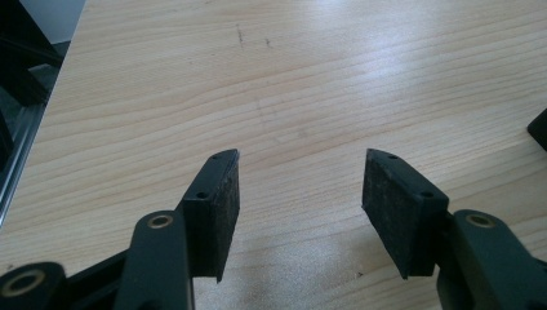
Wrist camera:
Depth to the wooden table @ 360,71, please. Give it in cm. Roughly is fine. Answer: 20
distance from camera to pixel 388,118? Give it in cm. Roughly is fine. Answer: 17
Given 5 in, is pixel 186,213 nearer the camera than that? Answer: yep
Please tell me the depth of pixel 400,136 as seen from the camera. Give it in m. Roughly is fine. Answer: 0.16
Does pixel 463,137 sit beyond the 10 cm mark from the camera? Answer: yep
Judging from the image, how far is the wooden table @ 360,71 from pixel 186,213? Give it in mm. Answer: 169
